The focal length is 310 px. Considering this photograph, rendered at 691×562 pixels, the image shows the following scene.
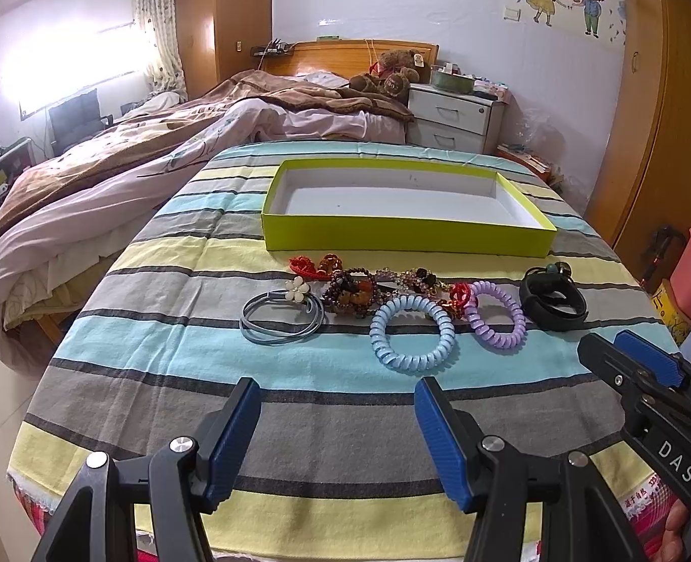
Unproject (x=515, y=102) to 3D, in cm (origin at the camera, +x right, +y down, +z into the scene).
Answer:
(92.9, -99.5, 130.9)

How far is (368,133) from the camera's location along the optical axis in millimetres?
1149

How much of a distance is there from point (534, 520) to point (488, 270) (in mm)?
202

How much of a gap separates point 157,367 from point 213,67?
2576 millimetres

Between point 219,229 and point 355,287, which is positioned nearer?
point 355,287

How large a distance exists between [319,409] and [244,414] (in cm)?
6.4

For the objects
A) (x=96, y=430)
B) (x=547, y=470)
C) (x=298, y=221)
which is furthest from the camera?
(x=298, y=221)

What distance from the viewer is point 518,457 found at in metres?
0.06

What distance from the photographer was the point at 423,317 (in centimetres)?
20.6

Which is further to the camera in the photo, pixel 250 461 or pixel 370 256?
pixel 370 256

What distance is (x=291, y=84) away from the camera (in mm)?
1659

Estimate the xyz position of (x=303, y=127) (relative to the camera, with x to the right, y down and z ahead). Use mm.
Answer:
(-141, -534, 971)

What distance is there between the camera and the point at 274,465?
0.12 meters

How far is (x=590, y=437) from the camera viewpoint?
127 millimetres

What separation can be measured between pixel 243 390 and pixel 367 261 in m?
0.17

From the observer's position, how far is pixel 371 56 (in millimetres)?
1577

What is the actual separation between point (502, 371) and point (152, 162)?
2.573ft

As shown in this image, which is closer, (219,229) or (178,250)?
(178,250)

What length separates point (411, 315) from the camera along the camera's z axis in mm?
207

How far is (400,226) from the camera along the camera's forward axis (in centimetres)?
24.4

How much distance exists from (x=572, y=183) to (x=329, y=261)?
1.77 m

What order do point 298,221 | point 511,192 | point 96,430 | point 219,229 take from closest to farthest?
point 96,430 < point 298,221 < point 219,229 < point 511,192

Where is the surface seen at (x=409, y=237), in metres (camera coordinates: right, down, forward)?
(0.053, -0.036, 0.252)
